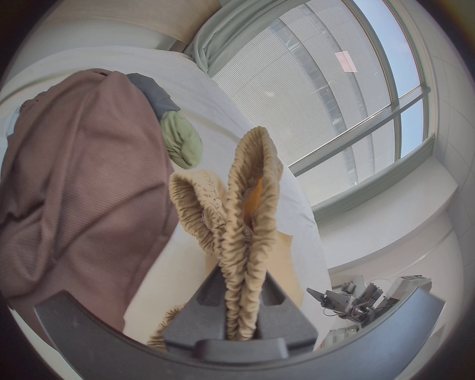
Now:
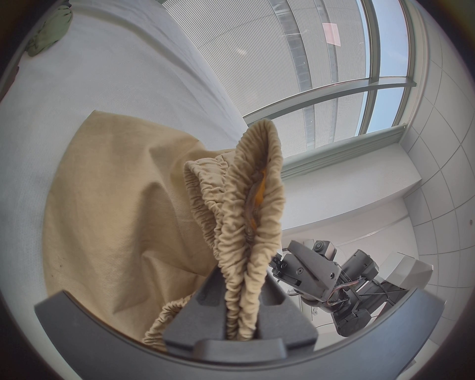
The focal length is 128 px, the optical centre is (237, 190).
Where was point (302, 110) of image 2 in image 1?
[342, 152]
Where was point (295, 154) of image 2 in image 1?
[339, 193]
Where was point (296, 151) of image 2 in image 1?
[340, 189]
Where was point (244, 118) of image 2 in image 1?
[290, 168]
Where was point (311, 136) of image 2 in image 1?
[353, 175]
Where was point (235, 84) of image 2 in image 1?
[282, 140]
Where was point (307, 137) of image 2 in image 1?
[350, 176]
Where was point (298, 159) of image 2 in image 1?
[343, 196]
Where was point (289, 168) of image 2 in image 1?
[334, 207]
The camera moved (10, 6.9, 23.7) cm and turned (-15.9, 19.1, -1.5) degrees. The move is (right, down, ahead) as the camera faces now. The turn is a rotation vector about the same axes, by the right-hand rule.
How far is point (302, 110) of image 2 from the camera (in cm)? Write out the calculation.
Same point in image 1: (342, 152)
Lens distortion: too large to triangulate
Depth by eye ≈ 107.8 cm
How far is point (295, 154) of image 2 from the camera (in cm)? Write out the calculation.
Same point in image 1: (339, 193)
Lens distortion: too large to triangulate
Depth by eye ≈ 161.4 cm
